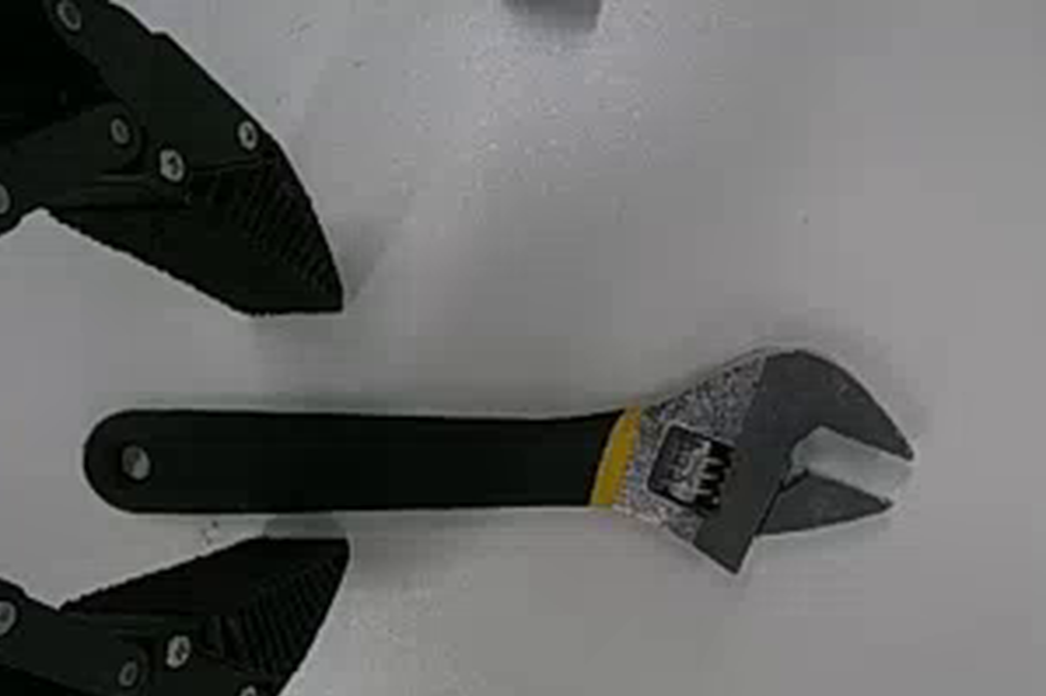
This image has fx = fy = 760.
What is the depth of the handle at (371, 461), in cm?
18.2
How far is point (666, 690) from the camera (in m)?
0.18
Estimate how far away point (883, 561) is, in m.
0.17
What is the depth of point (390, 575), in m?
0.18
